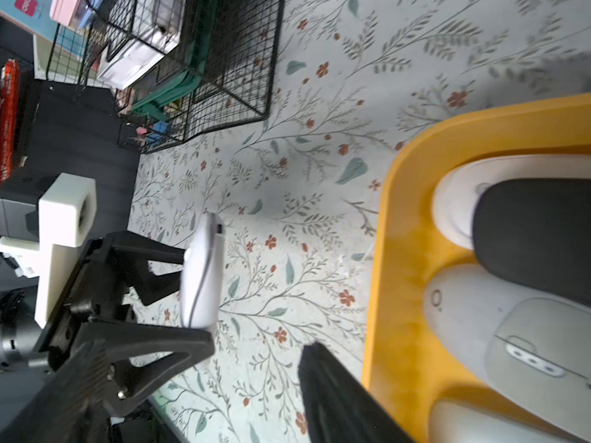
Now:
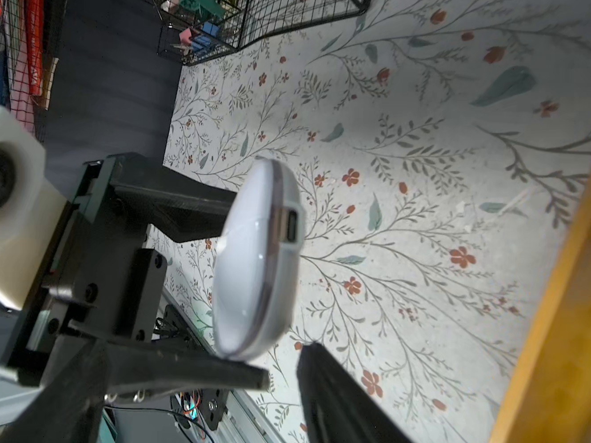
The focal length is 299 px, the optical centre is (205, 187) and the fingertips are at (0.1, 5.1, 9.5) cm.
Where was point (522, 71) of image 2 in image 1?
[359, 160]
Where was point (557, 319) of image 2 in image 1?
[379, 312]
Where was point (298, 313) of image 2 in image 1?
[244, 369]
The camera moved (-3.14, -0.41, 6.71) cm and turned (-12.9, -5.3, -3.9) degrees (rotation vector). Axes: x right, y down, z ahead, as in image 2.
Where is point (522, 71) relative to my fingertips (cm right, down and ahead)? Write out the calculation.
In image 1: (359, 160)
Lens distortion: small
Corrected for the turn = (359, 160) rotated by (12.9, 5.3, 3.9) degrees = (408, 99)
Disparity in x = 408 - 522 = -114 px
Pixels from centre = 408 - 205 = 203 px
Depth = (focal length * move right - pixels from centre * move ahead) / disparity = (299 * (-3.14) - 203 * 6.71) / (-114) = (-938.86 - 1362.13) / (-114) = -2300.99 / (-114) = 20.2 cm
Right of the camera: about 21.5 cm
Down from the camera: about -7.3 cm
From the fingertips = (right, down, depth) - fingertips = (21.5, -7.3, 20.2) - (0.1, 5.1, 9.5) = (21.4, -12.4, 10.7) cm
Would closing now pinch that exact spot? no
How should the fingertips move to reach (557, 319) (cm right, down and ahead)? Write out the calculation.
In image 1: (379, 312)
Lens distortion: small
Corrected for the turn = (379, 312) rotated by (12.9, 5.3, 3.9) degrees = (397, 255)
Disparity in x = 397 - 557 = -160 px
Pixels from centre = 397 - 205 = 192 px
Depth = (focal length * move right - pixels from centre * move ahead) / disparity = (299 * (-3.14) - 192 * 6.71) / (-160) = (-938.86 - 1288.32) / (-160) = -2227.18 / (-160) = 13.9 cm
Right of the camera: about 16.4 cm
Down from the camera: about 5.7 cm
From the fingertips = (right, down, depth) - fingertips = (16.4, 5.7, 13.9) - (0.1, 5.1, 9.5) = (16.3, 0.6, 4.4) cm
Would closing now pinch that exact spot? no
